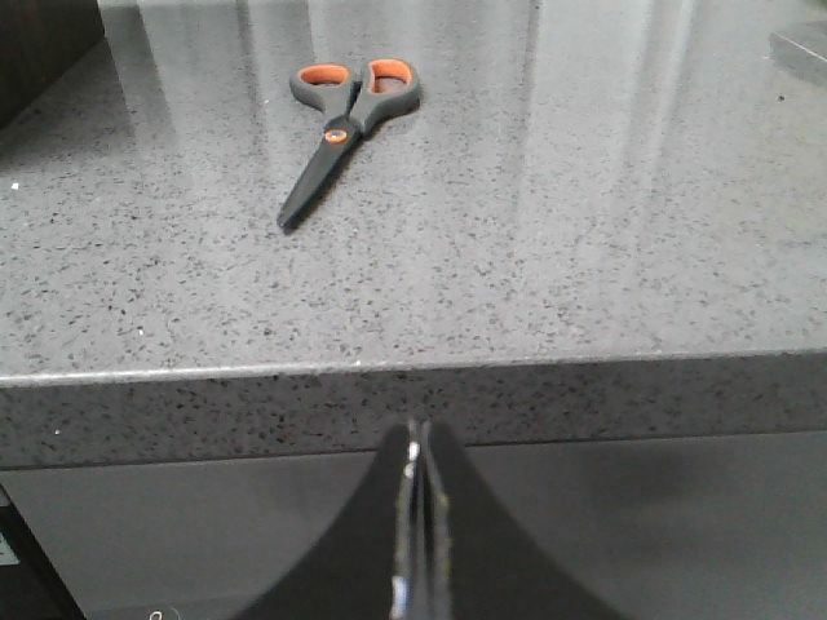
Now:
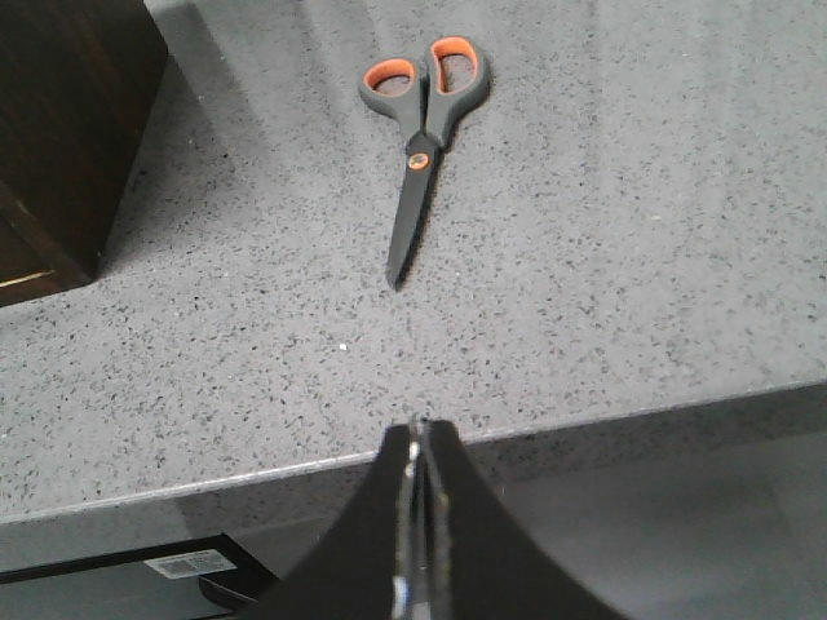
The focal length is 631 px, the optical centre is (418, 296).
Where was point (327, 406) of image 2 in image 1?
[175, 321]
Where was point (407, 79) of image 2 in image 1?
[341, 86]
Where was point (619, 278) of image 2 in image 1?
[519, 252]
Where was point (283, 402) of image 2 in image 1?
[123, 312]
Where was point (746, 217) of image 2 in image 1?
[646, 222]
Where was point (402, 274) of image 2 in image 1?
[294, 222]
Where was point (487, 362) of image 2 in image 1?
[370, 302]
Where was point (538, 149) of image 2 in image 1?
[457, 150]
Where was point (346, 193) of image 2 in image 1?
[254, 155]
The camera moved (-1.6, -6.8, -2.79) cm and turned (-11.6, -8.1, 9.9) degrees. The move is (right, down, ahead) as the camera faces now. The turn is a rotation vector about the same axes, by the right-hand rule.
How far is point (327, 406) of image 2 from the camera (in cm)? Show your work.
In image 1: (175, 321)
Lens distortion: small
Without the rotation = (175, 321) rotated by (11.6, 8.1, -9.9) degrees = (268, 227)
Disparity in y = 227 − 406 = -179 px
Pixels from centre = 227 − 296 = -69 px
Depth = (focal length × move down − pixels from centre × move ahead) / disparity = (631 × (-6.8) − (-69) × (-2.79)) / (-179) = (-4290.8 − 192.51) / (-179) = -4483.31 / (-179) = 25.0 cm
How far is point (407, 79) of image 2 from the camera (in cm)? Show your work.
In image 1: (341, 86)
Lens distortion: small
Without the rotation = (341, 86) rotated by (11.6, 8.1, -9.9) degrees = (378, -54)
Disparity in y = -54 − 79 = -133 px
Pixels from centre = -54 − 296 = -350 px
Depth = (focal length × move down − pixels from centre × move ahead) / disparity = (631 × (-6.8) − (-350) × (-2.79)) / (-133) = (-4290.8 − 976.5) / (-133) = -5267.3 / (-133) = 39.6 cm
